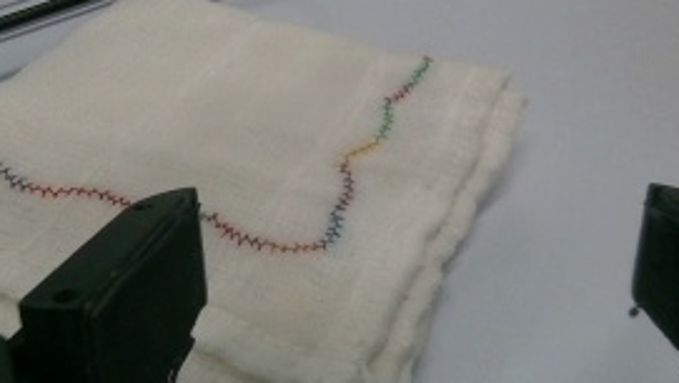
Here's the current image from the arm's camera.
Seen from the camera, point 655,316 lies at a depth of 90 millimetres.
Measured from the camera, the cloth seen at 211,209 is 151 millimetres away.
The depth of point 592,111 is 202 millimetres.
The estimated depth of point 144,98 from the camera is 174 millimetres.
